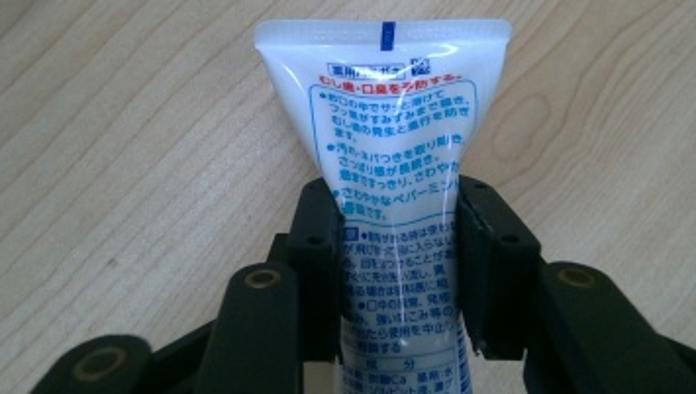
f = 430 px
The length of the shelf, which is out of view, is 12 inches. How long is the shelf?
The shelf is 12 inches long.

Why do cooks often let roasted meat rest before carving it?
Resting helps the meat hold on to more of its juices when it is cut.

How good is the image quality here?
The picture is somewhat soft and grainy, so the small print is hard to read in places.

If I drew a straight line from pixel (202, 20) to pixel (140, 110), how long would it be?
~3.2 cm

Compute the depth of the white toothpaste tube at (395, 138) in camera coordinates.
8.7 cm or so.

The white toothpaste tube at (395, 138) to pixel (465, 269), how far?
Just about 3.0 cm.

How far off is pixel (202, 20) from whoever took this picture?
Its depth is about 12.4 cm.

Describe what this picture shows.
A black two-fingered gripper is holding a printed, squeezable tube over a light wood-grain surface.

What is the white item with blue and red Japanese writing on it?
A tube of toothpaste

